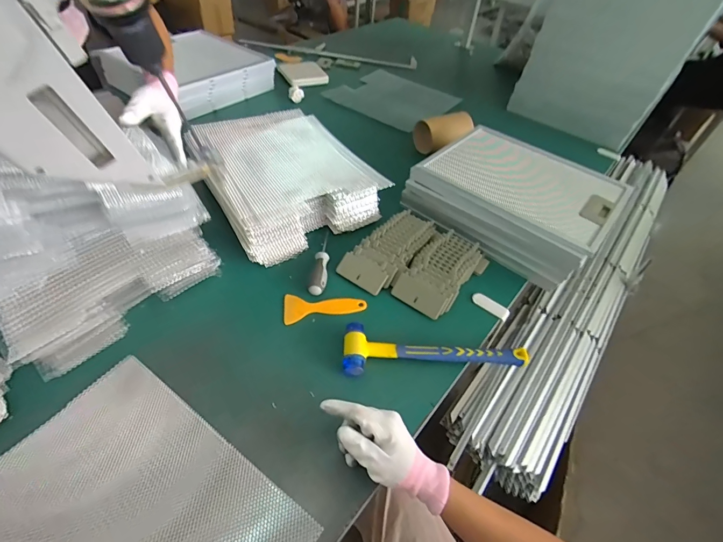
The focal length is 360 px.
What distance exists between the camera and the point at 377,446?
387mm

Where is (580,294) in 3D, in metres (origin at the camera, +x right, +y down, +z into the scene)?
(0.490, 0.054, 0.812)

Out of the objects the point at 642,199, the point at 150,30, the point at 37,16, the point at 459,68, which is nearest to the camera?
the point at 37,16

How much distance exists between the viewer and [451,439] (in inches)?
24.76

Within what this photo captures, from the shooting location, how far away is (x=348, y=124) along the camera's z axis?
3.343ft

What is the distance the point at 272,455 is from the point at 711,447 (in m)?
1.651

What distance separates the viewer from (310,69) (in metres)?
1.184

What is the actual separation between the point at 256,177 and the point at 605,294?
81.5cm

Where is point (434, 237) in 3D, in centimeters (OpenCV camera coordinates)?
(13.3, -6.1, 66.4)

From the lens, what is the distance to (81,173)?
25.7cm

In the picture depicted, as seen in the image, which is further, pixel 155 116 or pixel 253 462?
pixel 155 116

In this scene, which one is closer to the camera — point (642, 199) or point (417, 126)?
point (417, 126)

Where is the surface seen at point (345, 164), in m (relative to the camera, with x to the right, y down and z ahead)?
(-0.031, -0.212, 0.720)

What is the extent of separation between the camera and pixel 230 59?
112.3cm

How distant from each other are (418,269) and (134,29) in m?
0.468

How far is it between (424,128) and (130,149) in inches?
29.39

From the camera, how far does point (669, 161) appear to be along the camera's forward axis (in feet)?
7.307

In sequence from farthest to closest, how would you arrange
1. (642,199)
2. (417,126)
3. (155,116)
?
1. (642,199)
2. (417,126)
3. (155,116)

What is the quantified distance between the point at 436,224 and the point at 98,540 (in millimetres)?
672

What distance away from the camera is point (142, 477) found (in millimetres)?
453

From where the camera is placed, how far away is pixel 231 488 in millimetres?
407

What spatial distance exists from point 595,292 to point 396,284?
1.705 feet

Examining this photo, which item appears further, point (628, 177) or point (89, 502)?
point (628, 177)
